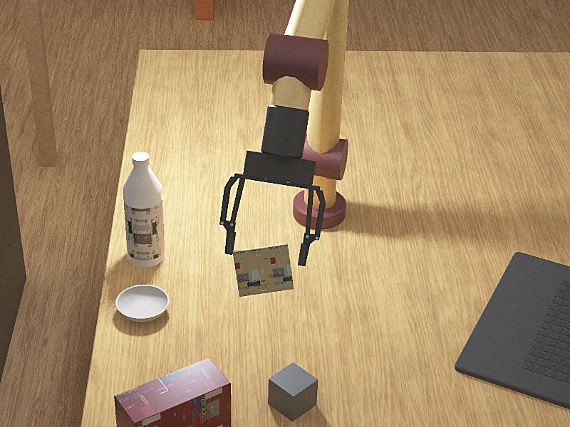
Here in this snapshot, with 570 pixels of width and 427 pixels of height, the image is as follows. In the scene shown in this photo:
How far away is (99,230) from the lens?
3.36m

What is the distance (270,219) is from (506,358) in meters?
0.56

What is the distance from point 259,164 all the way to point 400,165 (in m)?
0.71

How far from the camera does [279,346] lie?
1874 mm

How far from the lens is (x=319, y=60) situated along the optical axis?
1650mm

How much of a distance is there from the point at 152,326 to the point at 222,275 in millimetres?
183

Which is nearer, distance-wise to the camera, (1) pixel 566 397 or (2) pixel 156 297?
(1) pixel 566 397

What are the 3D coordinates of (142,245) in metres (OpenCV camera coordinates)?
(-0.257, 0.059, 2.014)

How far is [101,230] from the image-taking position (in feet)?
11.03

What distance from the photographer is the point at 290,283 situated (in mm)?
1709

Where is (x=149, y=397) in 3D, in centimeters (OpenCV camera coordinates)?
(-19.8, 26.8, 162.5)

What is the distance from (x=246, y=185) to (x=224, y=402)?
0.69 metres

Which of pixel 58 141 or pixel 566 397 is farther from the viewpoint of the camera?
pixel 58 141

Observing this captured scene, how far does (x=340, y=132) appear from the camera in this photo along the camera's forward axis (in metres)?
2.46

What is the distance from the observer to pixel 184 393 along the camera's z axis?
1.63 meters

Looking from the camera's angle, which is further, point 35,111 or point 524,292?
point 35,111

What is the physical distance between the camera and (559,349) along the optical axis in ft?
6.13
